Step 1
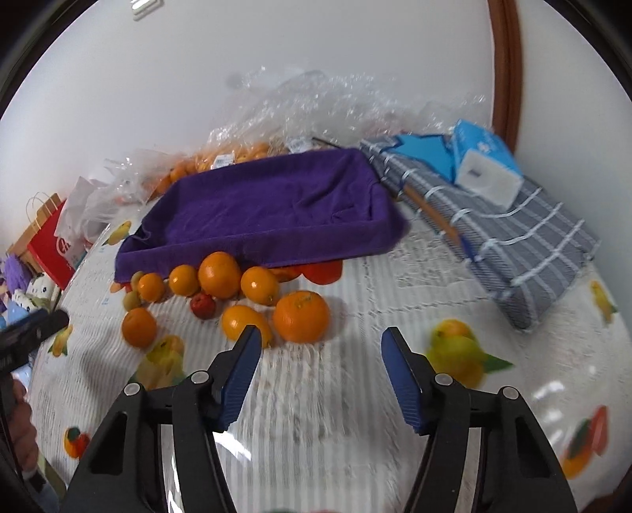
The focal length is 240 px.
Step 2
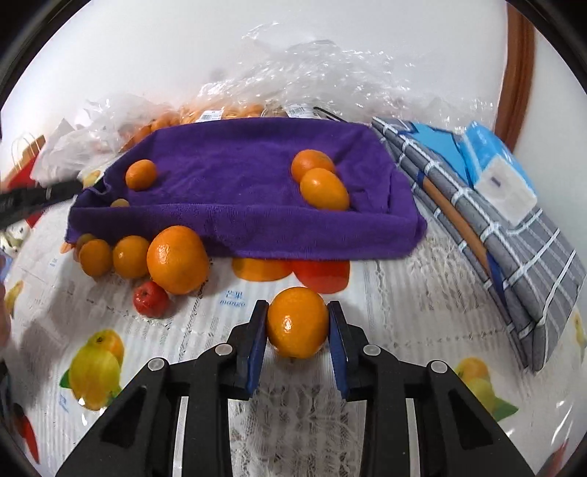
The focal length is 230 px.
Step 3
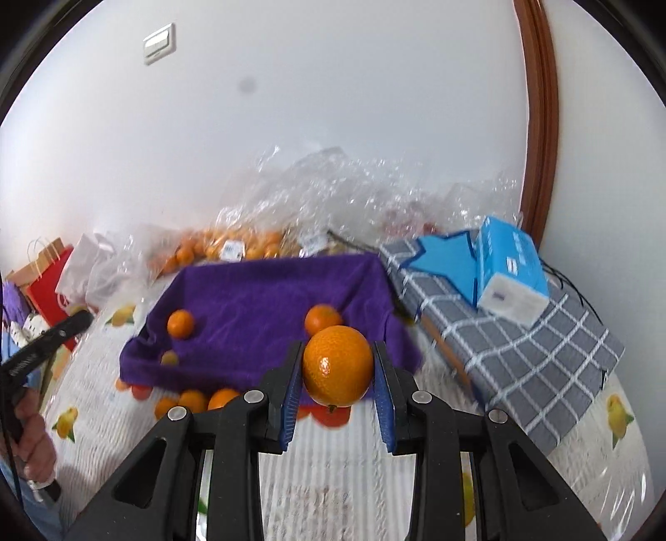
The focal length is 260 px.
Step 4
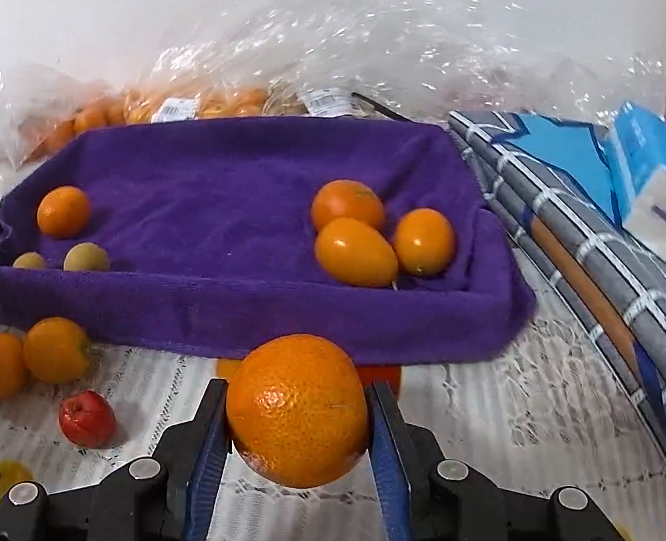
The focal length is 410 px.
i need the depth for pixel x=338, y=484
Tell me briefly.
5.4 inches from the camera.
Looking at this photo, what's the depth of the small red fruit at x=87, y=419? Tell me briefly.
Close to 5.2 inches.
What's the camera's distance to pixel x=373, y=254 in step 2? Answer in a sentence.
Pixel x=373, y=254 in step 2 sits about 6.0 inches away.
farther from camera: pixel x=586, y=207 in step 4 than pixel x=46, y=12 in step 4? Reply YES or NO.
NO
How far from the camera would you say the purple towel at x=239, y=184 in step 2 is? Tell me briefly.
8.3 inches or so.
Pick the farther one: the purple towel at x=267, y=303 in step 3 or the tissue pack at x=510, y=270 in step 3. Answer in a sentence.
It would be the purple towel.
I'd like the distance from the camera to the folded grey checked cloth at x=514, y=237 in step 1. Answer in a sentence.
I'd say 7.9 inches.
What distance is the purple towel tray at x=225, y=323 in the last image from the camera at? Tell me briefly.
6.7 inches, roughly.
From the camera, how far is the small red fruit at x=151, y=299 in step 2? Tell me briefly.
Roughly 4.5 inches from the viewpoint.
